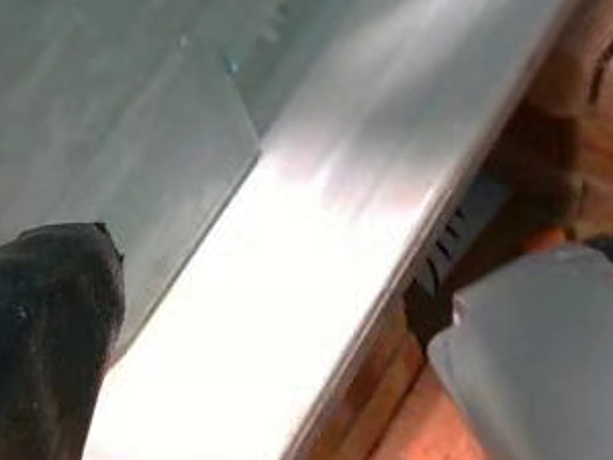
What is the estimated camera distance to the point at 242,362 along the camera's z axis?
1.033ft

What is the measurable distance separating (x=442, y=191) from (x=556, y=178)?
0.770ft

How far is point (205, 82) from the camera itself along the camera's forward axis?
0.32m

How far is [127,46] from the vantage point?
28.1 centimetres

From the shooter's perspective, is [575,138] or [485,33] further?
[575,138]

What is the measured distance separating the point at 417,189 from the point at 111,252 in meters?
0.25

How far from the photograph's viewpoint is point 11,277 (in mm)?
78

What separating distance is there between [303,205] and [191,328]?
67 mm

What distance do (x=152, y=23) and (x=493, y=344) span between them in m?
0.16

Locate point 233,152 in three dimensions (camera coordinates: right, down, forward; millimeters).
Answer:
(-30, -33, 349)

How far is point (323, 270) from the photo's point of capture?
0.33 m

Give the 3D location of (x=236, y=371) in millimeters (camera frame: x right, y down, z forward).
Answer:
(-26, 53, 314)

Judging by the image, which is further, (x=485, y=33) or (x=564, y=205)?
(x=564, y=205)

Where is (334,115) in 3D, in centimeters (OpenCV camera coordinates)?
(1.2, -5.0, 35.5)

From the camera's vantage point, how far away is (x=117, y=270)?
0.335 feet

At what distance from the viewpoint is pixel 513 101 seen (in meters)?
0.36

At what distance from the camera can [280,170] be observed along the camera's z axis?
13.70 inches

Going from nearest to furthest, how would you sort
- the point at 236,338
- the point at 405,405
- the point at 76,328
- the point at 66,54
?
1. the point at 76,328
2. the point at 66,54
3. the point at 236,338
4. the point at 405,405

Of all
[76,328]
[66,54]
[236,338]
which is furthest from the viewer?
[236,338]

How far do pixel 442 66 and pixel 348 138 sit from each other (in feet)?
0.17

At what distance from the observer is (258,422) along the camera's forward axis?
1.000 feet

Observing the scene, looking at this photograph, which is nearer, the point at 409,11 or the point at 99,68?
the point at 99,68

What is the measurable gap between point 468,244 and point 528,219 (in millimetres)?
44
